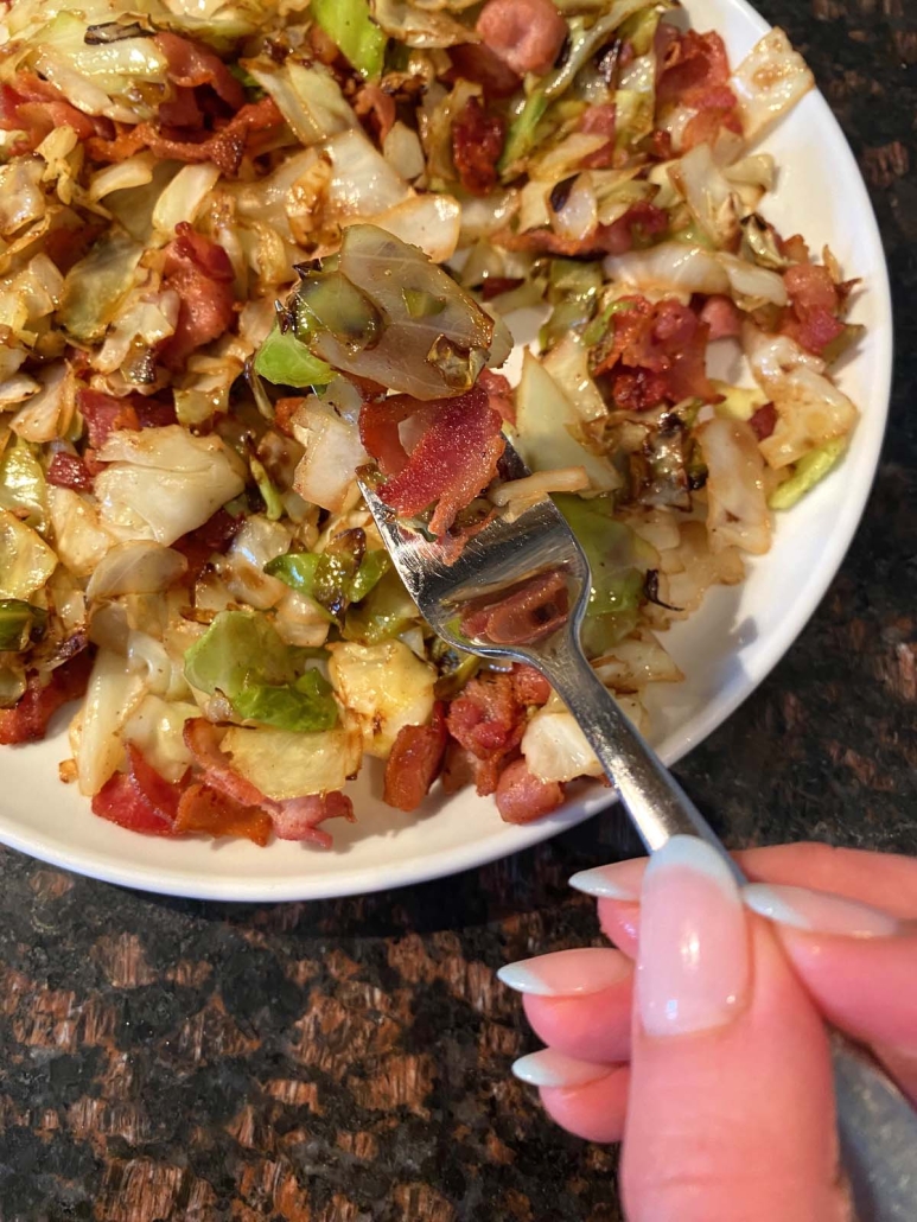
Relative to the camera, the white cabbage piece @ (164,482) sits at a depth of 0.23 m.
Of the green cabbage piece @ (261,674) and the crispy bacon strip @ (434,452), the more distant from the viewpoint is the green cabbage piece.
The vector from the white cabbage piece @ (164,482) to the crispy bacon strip @ (434,452) has a length of 0.07 m.
The distance from the camera to point (135,675) is 0.24 m.
The camera's distance to the bacon bit @ (197,150) comes out to 0.25 m.
The distance separating point (135,675) and the green cabbage piece @ (261,674) is roughly 0.03 m.
Along the camera's viewing axis, point (71,90) is 0.25 m out.
The straight-line distance between point (631,299) and the bacon bit @ (197,150) is 0.10 m.
